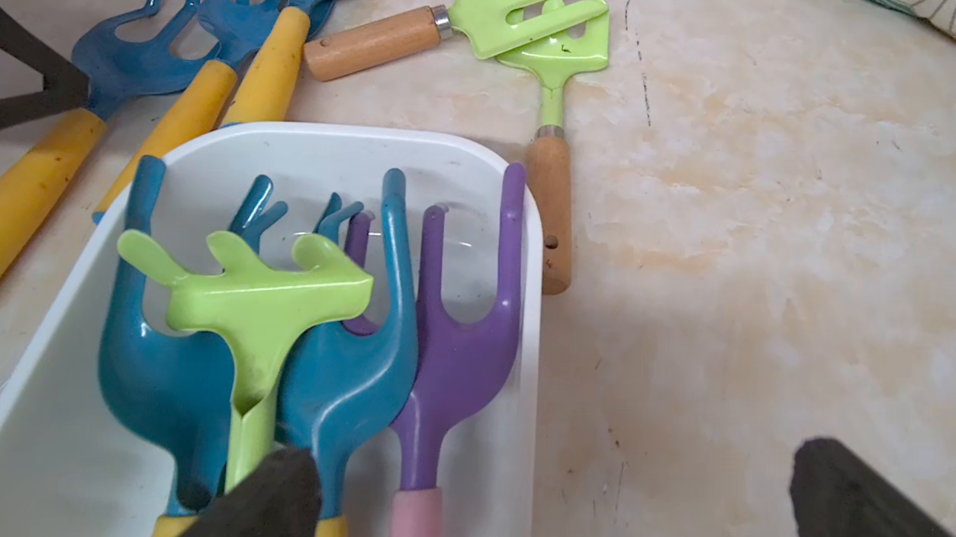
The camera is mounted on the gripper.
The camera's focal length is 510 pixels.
The TCP must translate sideways to align with the white storage box at (x=34, y=535), by 16.5 cm left.
In the pointing direction, the distance still to close between the jaws and the white storage box at (x=34, y=535) is 3.6 cm.
The tool-frame vertical offset from the gripper line to the white storage box at (x=34, y=535) comes out to 7.6 cm down.
